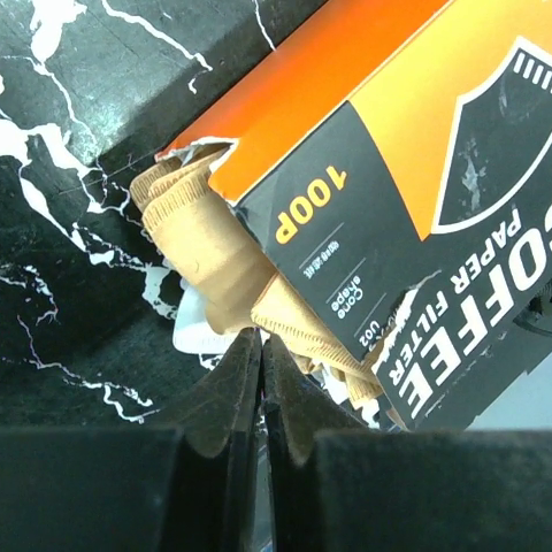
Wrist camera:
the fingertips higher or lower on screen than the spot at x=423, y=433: higher
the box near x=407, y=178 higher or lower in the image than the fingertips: higher
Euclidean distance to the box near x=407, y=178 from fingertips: 64 millimeters
